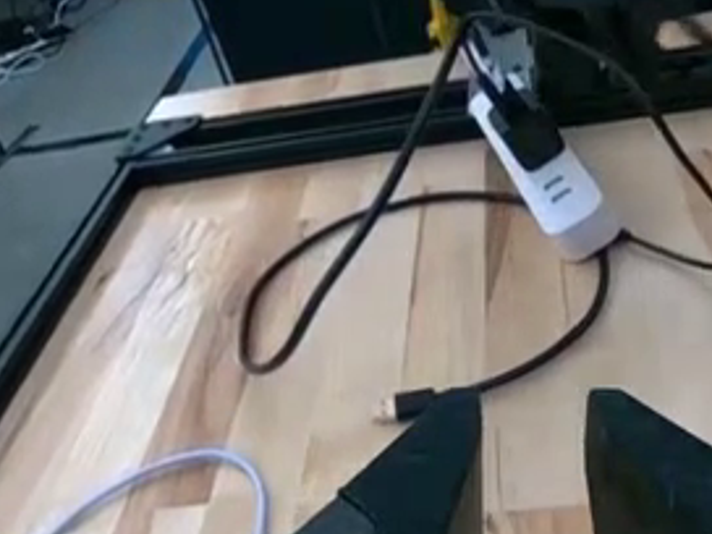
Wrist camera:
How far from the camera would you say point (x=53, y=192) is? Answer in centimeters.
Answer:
276.0 centimeters
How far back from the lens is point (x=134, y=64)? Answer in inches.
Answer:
139.8 inches
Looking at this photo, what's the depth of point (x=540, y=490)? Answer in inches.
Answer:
15.1 inches
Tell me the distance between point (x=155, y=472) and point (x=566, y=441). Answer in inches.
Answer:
8.4 inches
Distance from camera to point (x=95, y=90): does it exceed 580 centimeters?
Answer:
no
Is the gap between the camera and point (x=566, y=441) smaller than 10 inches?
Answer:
no
